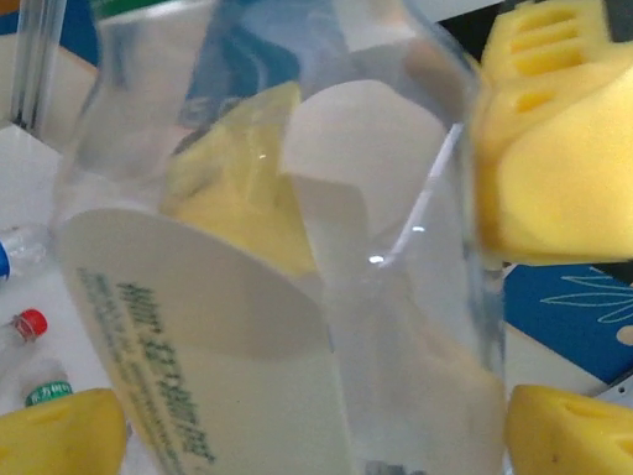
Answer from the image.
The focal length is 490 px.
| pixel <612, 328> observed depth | 67.2 cm |
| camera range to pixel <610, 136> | 7.1 cm |
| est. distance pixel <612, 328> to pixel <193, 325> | 75.0 cm |
